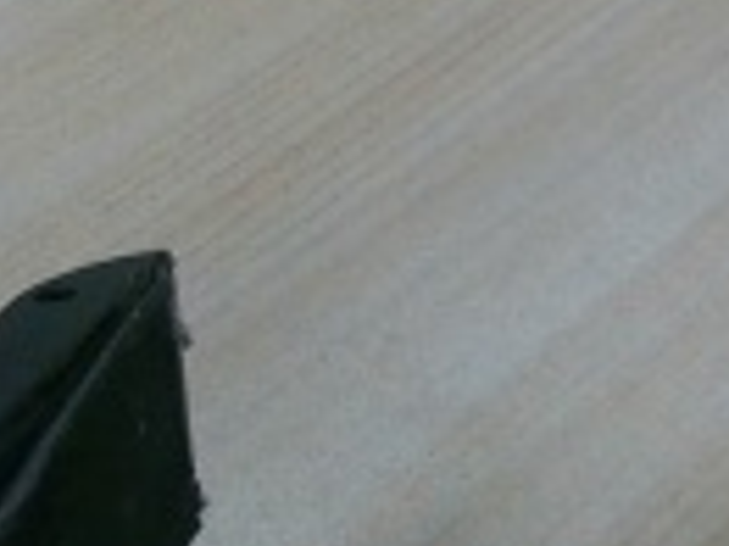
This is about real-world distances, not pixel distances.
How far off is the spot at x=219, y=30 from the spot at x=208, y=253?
1.3 in
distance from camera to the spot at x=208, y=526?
5.2 in
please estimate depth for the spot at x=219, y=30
6.5 in
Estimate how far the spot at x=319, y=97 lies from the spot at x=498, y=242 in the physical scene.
1.3 in
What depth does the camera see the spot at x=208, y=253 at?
5.9 in
